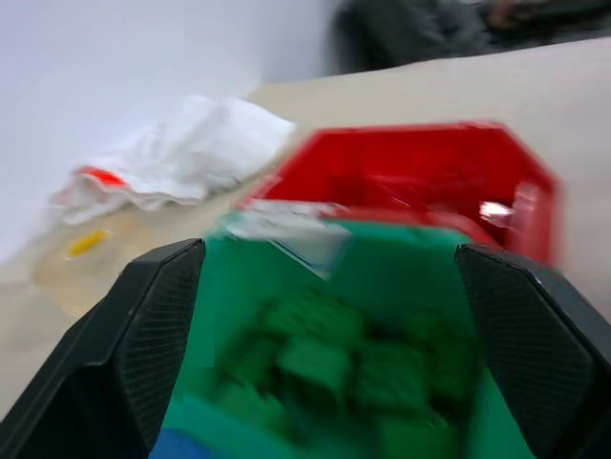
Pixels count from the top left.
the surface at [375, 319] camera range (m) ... 0.224
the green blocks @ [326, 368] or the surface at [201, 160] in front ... green blocks @ [326, 368]
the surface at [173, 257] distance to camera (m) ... 0.081
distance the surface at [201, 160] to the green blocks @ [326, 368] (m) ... 0.357
